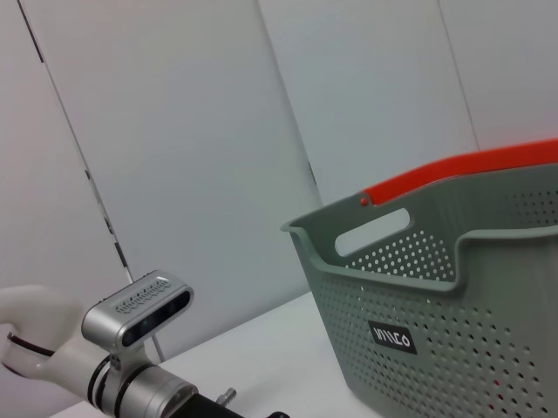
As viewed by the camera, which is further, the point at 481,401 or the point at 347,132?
the point at 347,132

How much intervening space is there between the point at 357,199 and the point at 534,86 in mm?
219

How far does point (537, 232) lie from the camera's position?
27.1 cm

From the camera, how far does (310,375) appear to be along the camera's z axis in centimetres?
64.9

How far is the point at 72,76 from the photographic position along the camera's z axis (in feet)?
2.83

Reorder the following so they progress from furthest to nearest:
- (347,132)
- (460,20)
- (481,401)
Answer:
(347,132), (460,20), (481,401)

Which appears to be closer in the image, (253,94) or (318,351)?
(318,351)

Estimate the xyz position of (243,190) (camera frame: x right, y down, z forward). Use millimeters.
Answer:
(-74, -37, 957)

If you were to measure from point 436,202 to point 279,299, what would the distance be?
1.377 feet

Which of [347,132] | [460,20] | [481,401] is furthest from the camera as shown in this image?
[347,132]

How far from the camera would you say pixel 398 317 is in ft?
1.33

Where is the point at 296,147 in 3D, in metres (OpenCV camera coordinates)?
(0.022, -0.119, 0.987)

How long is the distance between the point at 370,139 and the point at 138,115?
1.290ft

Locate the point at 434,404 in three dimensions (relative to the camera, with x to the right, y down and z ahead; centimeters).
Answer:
(11.6, 15.0, 41.1)

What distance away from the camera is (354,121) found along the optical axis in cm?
83.3

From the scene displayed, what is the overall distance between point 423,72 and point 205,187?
0.43 meters

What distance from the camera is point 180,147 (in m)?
0.92

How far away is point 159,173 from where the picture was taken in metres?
0.91

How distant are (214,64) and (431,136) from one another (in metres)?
0.42

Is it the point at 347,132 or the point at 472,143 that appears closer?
the point at 472,143

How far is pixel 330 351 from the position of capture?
69.8 centimetres

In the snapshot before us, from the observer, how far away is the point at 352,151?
0.86 meters

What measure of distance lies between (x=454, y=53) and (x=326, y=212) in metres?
0.24
